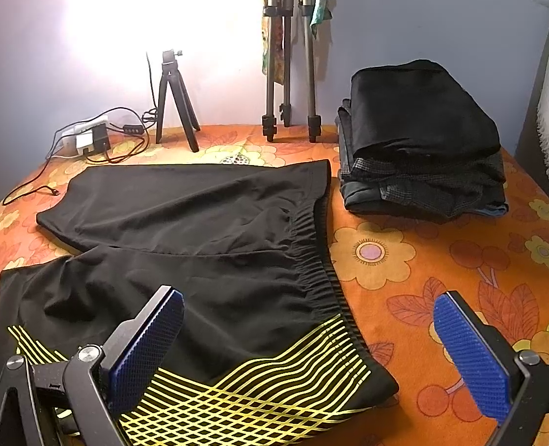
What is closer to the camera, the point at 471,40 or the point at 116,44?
the point at 471,40

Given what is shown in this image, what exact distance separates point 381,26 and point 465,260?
17.53 inches

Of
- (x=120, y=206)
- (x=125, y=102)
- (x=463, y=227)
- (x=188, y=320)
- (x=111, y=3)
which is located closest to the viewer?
(x=188, y=320)

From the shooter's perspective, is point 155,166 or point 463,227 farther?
point 155,166

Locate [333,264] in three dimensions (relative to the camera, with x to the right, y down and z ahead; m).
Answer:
(0.061, 0.043, 0.312)

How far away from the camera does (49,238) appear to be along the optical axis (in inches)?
14.93

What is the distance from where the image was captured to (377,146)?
31.1cm

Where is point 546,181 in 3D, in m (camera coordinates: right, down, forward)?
(0.511, -0.074, 0.403)

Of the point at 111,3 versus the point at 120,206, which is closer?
the point at 120,206

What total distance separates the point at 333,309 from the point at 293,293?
0.039 meters

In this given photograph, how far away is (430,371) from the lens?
8.07 inches

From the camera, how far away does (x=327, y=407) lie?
0.598ft

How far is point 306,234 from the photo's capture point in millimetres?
320

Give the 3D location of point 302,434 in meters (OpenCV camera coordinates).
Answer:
(0.014, 0.144, 0.172)

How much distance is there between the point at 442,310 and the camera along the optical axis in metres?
0.100

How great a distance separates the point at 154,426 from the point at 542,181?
693 millimetres

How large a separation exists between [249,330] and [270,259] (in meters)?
0.083

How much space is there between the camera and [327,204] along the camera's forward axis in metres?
0.375

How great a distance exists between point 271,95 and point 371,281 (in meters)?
0.386

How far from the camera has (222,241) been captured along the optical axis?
33.3 cm

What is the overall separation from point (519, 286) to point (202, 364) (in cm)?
33.2

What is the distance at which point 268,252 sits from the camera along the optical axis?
0.310m

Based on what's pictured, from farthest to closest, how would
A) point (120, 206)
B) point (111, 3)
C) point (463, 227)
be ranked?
point (111, 3)
point (120, 206)
point (463, 227)
